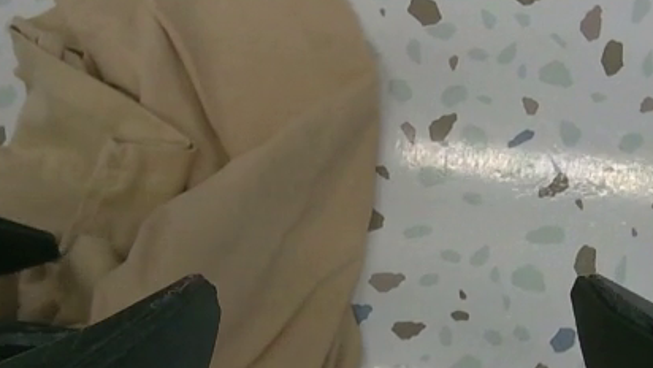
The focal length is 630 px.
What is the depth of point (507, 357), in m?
0.360
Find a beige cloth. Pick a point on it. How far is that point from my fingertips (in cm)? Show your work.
Where the fingertips would meet: at (391, 289), depth ~ 14.9 cm
Beige cloth: at (197, 137), depth ~ 34.9 cm
Forward = object depth - fingertip depth = 34.9 - 14.9 = 20.0 cm
Right of the fingertips ~ -11.1 cm
Down from the fingertips ~ -6.1 cm
Distance = sqrt(forward**2 + right**2 + down**2) = sqrt(20.0**2 + (-11.1)**2 + (-6.1)**2) = 23.7 cm
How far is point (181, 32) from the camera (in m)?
0.375
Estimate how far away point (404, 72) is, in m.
0.371
